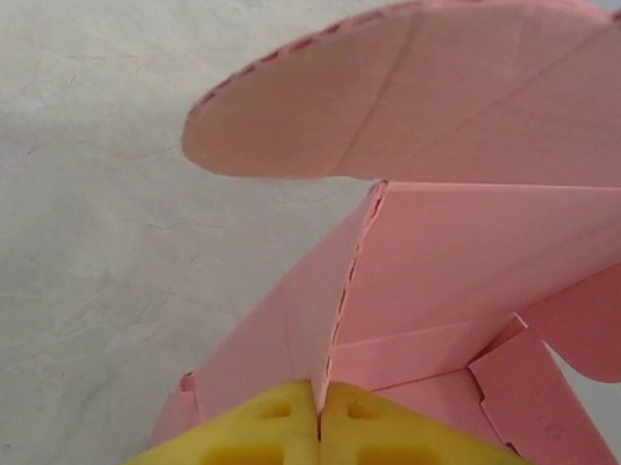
- left-right and up-down from the gripper's centerline to the paper box at <567, 149> (cm; use signs: + is right and down): 4.1, -4.2
- the paper box at <567, 149> depth along approach from the fingertips (cm): 1.6
